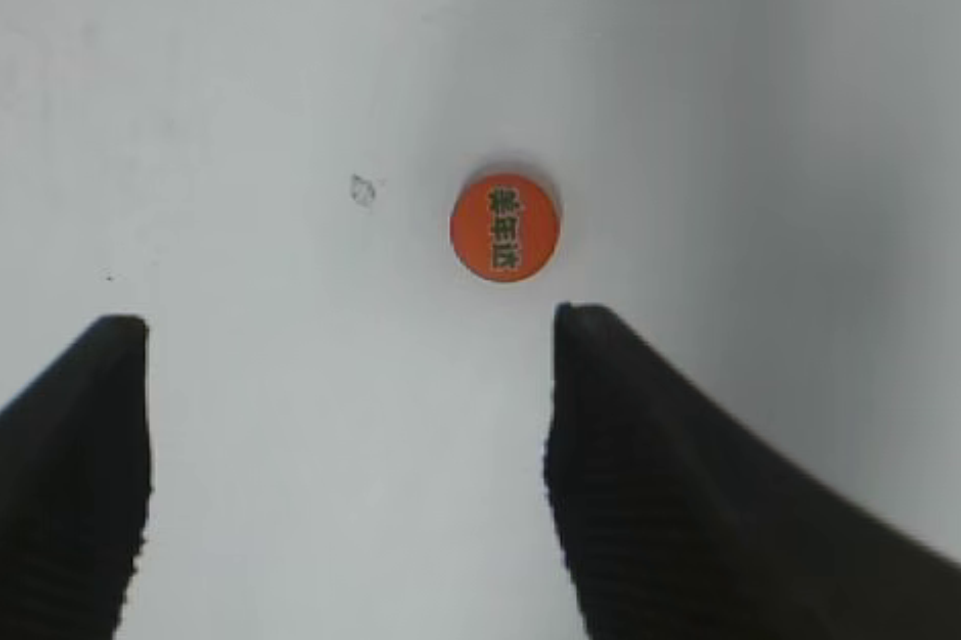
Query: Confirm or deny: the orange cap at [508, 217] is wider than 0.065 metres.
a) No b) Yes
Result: a)
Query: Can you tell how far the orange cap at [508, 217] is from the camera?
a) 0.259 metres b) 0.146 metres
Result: a)
